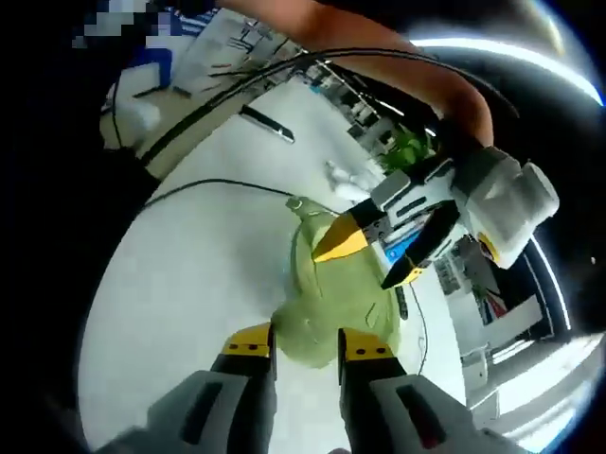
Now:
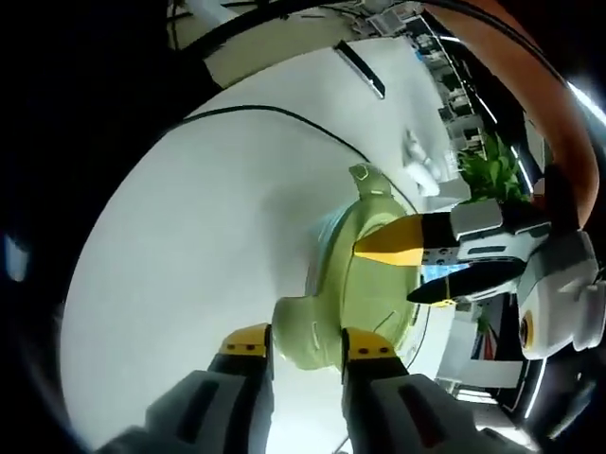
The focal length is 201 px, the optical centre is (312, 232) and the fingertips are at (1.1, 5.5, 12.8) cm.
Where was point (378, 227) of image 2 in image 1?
[323, 235]
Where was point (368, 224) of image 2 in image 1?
[316, 238]
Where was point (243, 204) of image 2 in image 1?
[213, 260]
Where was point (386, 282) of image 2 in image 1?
[357, 279]
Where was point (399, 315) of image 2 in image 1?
[382, 306]
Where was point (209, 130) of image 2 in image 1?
[163, 212]
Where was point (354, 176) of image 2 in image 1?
[291, 208]
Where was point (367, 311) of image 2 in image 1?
[353, 310]
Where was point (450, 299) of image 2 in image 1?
[416, 267]
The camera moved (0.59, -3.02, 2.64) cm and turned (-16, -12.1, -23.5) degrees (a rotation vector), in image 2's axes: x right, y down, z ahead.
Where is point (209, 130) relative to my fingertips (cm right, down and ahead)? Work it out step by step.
Same point in image 1: (163, 212)
Lens distortion: too large to triangulate
Depth by eye ≈ 13.9 cm
Right of the camera ≈ -8.8 cm
Down from the camera ≈ -8.8 cm
Offset = (right, down, depth) - fingertips = (-8.8, -8.8, 13.9) - (1.1, 5.5, 12.8) = (-9.9, -14.3, 1.1) cm
Would closing now pinch that exact spot? no
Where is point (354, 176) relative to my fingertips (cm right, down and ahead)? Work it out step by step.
Same point in image 1: (291, 208)
Lens distortion: small
Without the rotation = (291, 208) rotated by (16, 12.1, 23.5) degrees = (357, 150)
Disparity in y = 150 - 176 = -26 px
Pixels from centre = 150 - 232 = -82 px
Depth = (focal length * move down - pixels from centre * move ahead) / disparity = (201 * (-3.02) - (-82) * 2.64) / (-26) = (-607.02 - (-216.48)) / (-26) = -390.54 / (-26) = 15.0 cm
Right of the camera ≈ 3.3 cm
Down from the camera ≈ -4.4 cm
Offset = (right, down, depth) - fingertips = (3.3, -4.4, 15.0) - (1.1, 5.5, 12.8) = (2.2, -9.9, 2.2) cm
Would closing now pinch that exact spot? no
